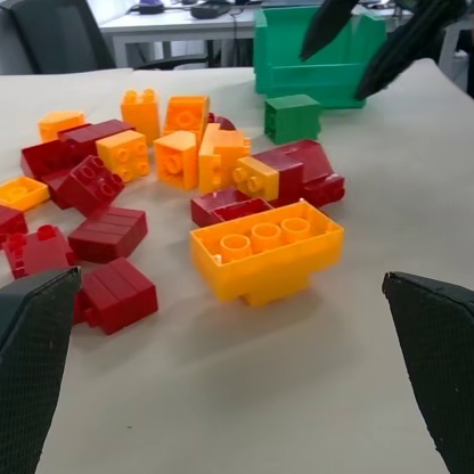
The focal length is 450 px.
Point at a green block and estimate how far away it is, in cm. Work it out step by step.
Pixel: (291, 115)
Edges: (266, 119), (318, 119)
Apparent span = 318 - 266 = 52 px
Physical span ≈ 4.5 cm
Depth = focal length × physical span / apparent span = 450 × 4.5 / 52 = 38.9 cm
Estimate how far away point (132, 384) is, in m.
0.19
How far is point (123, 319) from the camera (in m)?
0.21
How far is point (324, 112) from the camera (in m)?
0.46
